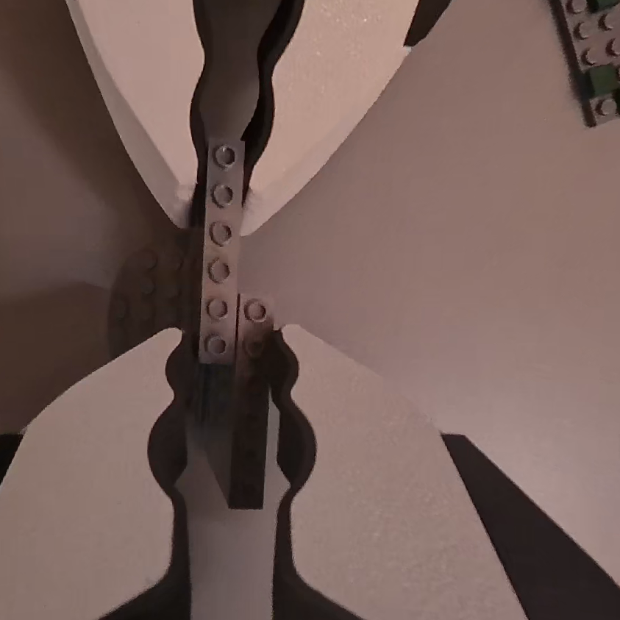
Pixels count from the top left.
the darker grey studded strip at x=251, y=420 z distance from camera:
12.9 centimeters
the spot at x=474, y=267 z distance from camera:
20.3 centimeters
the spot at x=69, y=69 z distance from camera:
18.6 centimeters
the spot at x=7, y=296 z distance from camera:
18.0 centimeters
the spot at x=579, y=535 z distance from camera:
20.5 centimeters
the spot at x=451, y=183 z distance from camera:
20.3 centimeters
